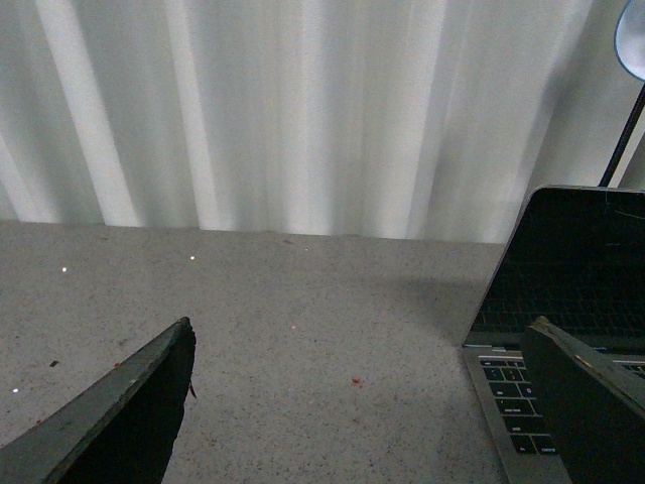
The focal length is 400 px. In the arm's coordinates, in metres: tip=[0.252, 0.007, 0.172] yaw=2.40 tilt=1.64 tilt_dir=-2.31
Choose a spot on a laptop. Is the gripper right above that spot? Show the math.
Laptop: at (563, 303)
Going straight down, the gripper lands: below the picture
Offset right in the picture ≈ 0.234 m
Offset up in the picture ≈ 0.248 m
Picture right, in the arm's axes = (cos(yaw), sin(yaw)) = (cos(2.40), sin(2.40)) = (-0.737, 0.675)
Picture up, in the arm's axes = (-sin(yaw), cos(yaw)) = (-0.675, -0.737)
Move = offset right × picture right + offset up × picture up = 0.234 × (-0.737, 0.675) + 0.248 × (-0.675, -0.737) = (-0.340, -0.025) m
New position = tip + move = (0.252, 0.007) + (-0.340, -0.025) = (-0.088, -0.018) m
Length of the move = √((-0.340)² + (-0.025)²) = 0.341 m
Lined up (within 0.02 m)? 0.341 ≥ 0.02, so no
